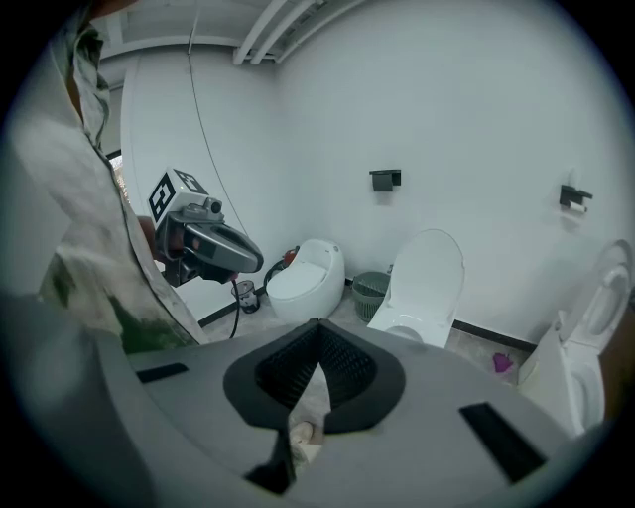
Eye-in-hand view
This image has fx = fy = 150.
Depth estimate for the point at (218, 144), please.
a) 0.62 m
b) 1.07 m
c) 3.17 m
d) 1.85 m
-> b
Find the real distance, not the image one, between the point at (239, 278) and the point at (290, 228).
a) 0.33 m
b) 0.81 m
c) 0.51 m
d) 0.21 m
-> b
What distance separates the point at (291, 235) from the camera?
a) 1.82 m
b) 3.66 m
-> a
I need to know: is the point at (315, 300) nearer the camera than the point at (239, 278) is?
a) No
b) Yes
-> b
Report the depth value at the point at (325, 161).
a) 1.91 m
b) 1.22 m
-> b
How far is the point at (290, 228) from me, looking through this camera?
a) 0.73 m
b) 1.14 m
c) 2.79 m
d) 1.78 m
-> d
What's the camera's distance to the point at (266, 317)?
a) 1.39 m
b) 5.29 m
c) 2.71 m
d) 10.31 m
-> a
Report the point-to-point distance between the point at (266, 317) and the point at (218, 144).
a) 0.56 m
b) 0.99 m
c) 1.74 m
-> c
